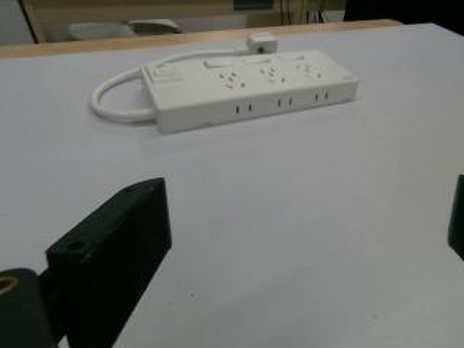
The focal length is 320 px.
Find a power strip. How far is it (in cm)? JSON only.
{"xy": [250, 87], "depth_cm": 30.3}
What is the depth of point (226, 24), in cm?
201.9
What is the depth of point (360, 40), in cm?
51.8
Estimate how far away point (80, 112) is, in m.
0.29
